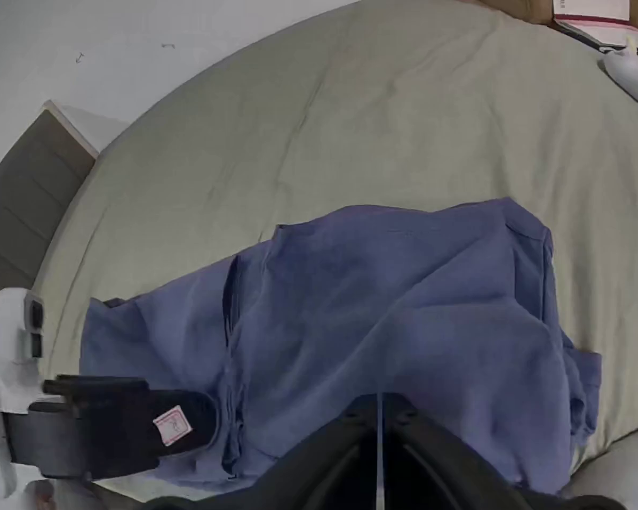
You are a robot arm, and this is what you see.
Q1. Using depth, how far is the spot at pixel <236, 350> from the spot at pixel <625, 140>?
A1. 39.7 cm.

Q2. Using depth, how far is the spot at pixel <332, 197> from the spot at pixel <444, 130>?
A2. 12.7 cm.

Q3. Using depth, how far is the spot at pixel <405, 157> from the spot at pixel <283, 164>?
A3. 13.5 cm.

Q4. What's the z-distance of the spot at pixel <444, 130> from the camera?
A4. 26.0 cm.

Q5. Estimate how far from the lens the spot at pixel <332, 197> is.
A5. 26.6 cm.

